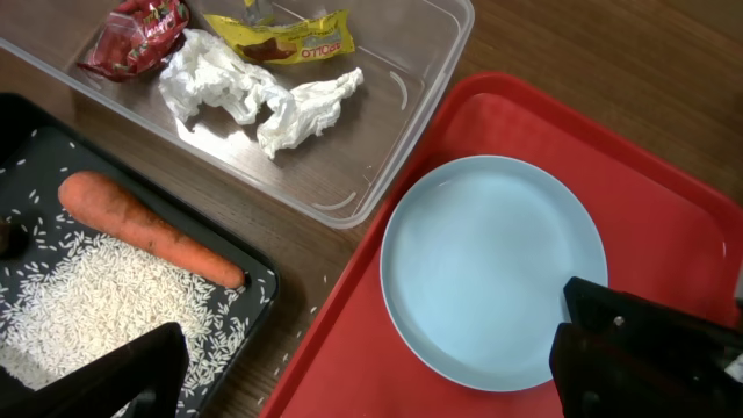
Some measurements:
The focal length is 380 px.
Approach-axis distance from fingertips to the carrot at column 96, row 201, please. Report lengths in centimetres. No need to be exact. 18
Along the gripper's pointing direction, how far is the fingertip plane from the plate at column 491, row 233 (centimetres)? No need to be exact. 21
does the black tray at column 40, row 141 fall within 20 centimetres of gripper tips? no
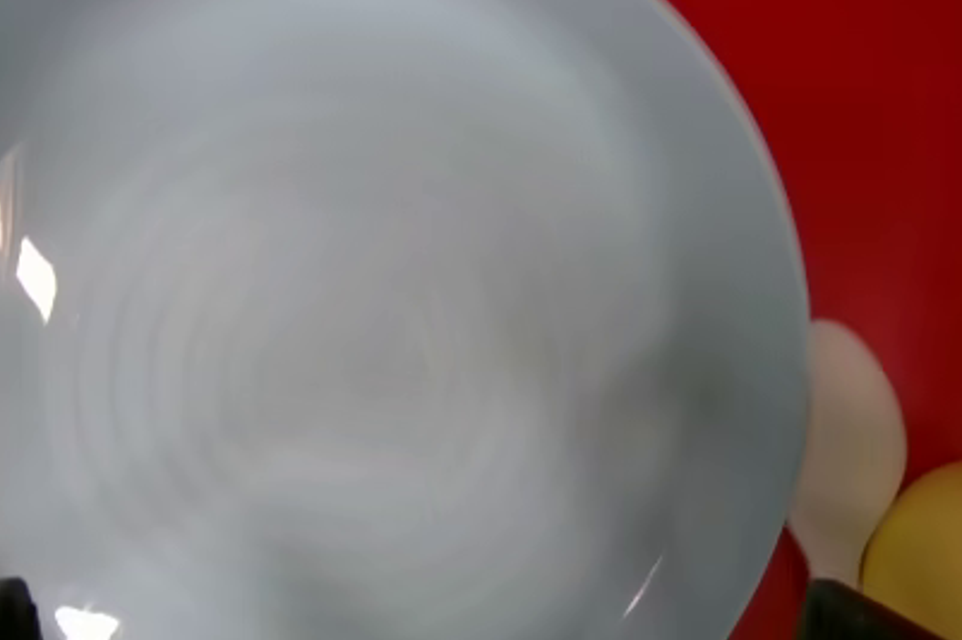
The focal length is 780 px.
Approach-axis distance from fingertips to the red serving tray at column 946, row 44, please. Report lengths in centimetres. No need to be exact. 12
